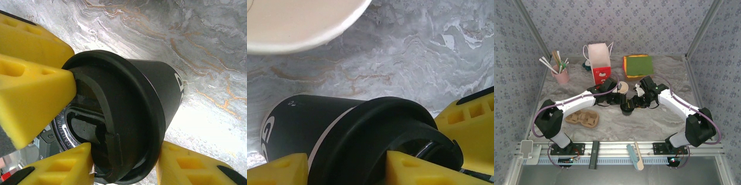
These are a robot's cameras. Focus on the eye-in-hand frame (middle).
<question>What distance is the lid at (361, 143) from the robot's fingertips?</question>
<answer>It's 11mm.</answer>
